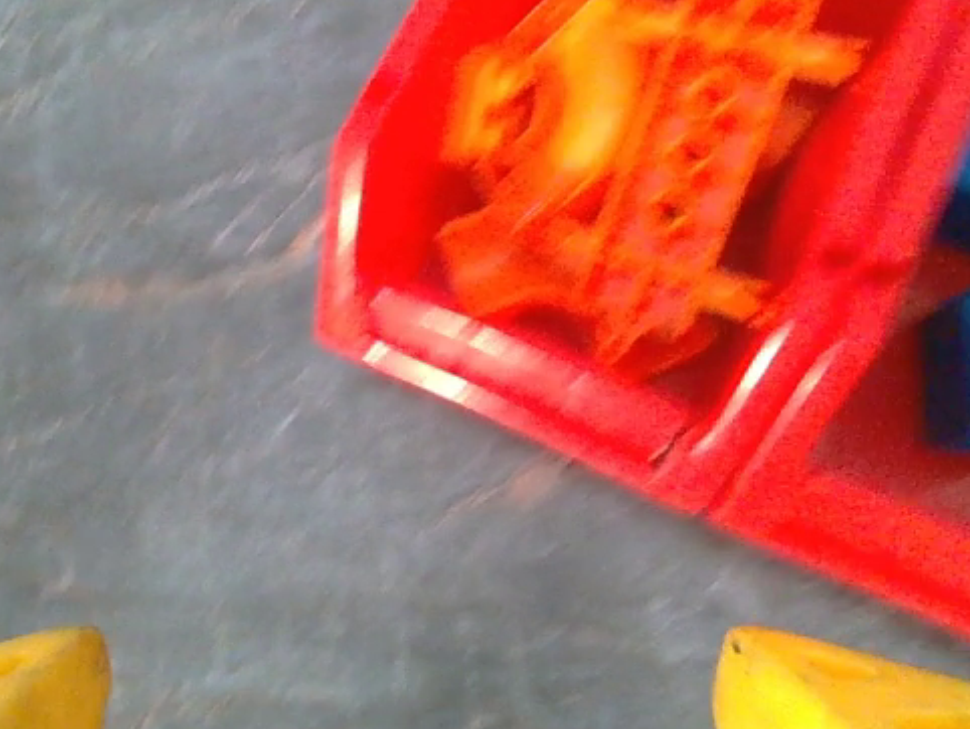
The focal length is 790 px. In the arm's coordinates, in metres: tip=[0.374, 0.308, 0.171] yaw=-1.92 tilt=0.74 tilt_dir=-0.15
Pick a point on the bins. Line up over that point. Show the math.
Bins: pixel (359, 307)
Going straight down, the gripper lands at: (500, 617)
Error right in the image ≈ -0.034 m
Error up in the image ≈ 0.084 m
Image right, in the arm's axes = (cos(yaw), sin(yaw)) = (cos(-1.92), sin(-1.92)) = (-0.342, -0.940)
Image up, in the arm's axes = (-sin(yaw), cos(yaw)) = (0.940, -0.342)
Move = error right * image right + error up * image up = -0.034 * (-0.342, -0.940) + 0.084 * (0.940, -0.342) = (0.091, 0.003) m
Target = tip + move = (0.374, 0.308) + (0.091, 0.003) = (0.465, 0.311) m
Distance to move = sqrt(0.091^2 + 0.003^2) = 0.091 m
Lined up to begin with (within 0.02 m)? 0.091 >= 0.02, so no
